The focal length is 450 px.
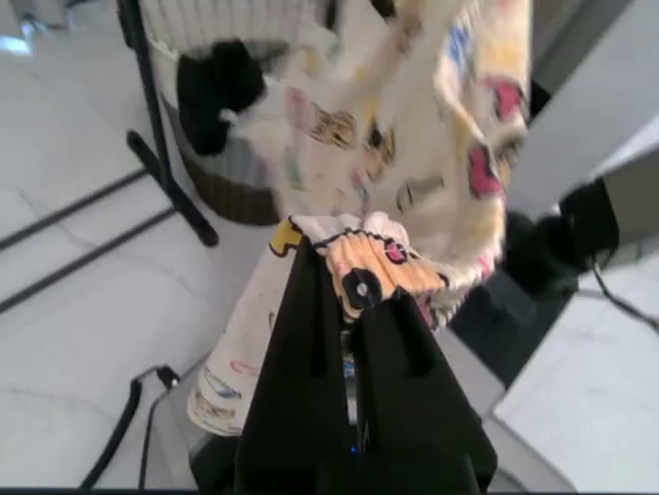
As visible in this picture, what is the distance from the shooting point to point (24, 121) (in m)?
1.144

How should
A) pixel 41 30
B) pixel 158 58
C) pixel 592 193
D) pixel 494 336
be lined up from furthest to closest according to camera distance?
pixel 41 30, pixel 158 58, pixel 494 336, pixel 592 193

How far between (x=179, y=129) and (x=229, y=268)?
0.347 m

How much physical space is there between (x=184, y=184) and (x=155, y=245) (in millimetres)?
182

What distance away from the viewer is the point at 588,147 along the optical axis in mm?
669

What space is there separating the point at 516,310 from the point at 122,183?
96.9 centimetres

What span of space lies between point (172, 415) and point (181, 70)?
1.828ft

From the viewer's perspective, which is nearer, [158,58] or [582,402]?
[158,58]

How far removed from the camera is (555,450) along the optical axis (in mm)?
1032

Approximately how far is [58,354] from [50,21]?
3.393ft

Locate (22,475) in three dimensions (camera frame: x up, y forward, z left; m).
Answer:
(-0.426, 0.787, 0.574)

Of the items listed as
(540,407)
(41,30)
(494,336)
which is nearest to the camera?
(494,336)

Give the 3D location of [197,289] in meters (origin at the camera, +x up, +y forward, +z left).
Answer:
(-0.099, 1.032, 0.312)

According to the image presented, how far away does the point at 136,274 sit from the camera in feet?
3.333

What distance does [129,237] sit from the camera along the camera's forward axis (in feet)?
3.450

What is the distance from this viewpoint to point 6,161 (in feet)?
3.543

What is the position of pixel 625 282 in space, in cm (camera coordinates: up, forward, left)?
(-9.9, 130.9, -83.6)

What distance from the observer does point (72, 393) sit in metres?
0.869

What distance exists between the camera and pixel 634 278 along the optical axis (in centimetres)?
132.7

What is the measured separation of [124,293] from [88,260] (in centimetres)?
12.0

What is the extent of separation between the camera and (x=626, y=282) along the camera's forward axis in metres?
1.310

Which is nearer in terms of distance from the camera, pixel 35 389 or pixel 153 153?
pixel 35 389
